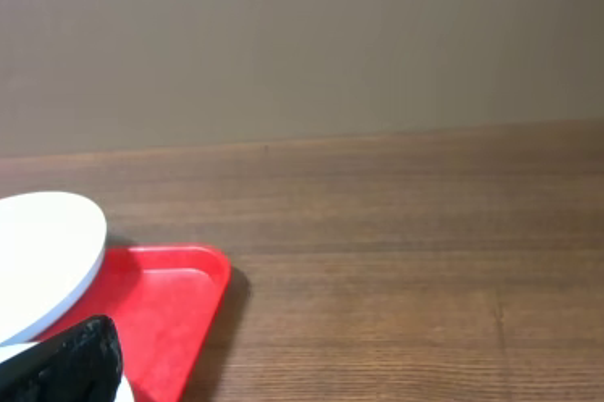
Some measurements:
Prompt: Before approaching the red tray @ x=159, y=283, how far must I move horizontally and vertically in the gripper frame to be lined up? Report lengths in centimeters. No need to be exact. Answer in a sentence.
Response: Shift 16 cm to the left and 19 cm down.

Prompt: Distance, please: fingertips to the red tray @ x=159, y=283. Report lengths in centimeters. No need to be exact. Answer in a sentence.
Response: It measures 35 cm.

